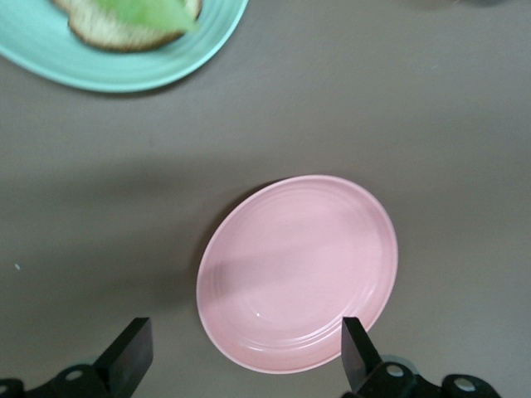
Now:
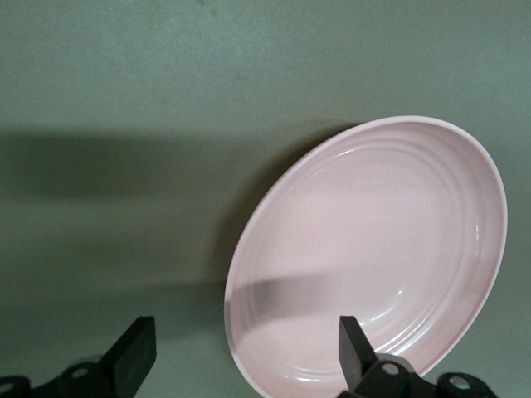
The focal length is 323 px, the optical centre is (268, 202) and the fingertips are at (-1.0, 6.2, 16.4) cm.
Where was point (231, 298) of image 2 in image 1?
[203, 275]
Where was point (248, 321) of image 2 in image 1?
[213, 296]
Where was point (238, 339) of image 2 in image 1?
[205, 308]
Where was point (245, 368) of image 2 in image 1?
[211, 334]
